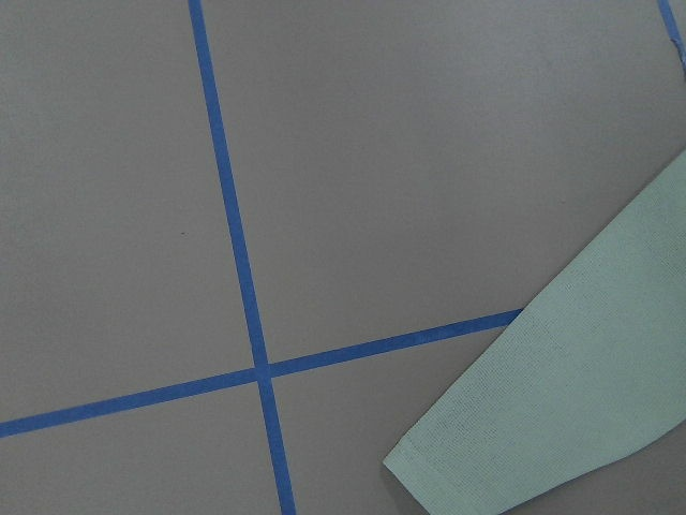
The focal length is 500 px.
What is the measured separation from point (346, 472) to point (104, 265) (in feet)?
0.761

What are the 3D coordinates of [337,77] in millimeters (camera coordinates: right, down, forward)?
(-5, -148, 404)

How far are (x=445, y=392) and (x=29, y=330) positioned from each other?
0.305 metres

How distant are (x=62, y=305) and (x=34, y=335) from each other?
1.10 inches

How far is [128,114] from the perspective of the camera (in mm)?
388

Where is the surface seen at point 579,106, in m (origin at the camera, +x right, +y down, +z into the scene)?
(0.196, -0.128, 0.415)

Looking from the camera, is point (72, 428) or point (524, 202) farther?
point (524, 202)

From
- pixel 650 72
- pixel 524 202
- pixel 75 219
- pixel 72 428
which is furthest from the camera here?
pixel 650 72

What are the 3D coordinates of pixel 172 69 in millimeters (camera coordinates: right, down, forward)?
(-136, -152, 396)

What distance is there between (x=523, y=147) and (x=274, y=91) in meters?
0.206

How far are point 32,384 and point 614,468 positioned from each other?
1.401 ft

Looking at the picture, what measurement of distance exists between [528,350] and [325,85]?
261mm

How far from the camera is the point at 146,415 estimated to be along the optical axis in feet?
1.157

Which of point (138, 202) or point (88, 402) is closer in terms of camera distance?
point (88, 402)

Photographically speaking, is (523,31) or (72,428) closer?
(72,428)

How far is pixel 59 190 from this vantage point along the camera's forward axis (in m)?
0.375

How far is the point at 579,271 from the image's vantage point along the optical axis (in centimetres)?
39.0

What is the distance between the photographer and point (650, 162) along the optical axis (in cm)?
41.1

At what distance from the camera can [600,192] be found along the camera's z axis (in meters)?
0.404

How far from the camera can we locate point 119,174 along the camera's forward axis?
38.0 cm

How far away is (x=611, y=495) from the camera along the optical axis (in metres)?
0.365

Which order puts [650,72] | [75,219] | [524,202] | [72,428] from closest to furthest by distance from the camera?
[72,428]
[75,219]
[524,202]
[650,72]

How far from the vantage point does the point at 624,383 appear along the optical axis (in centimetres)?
37.7
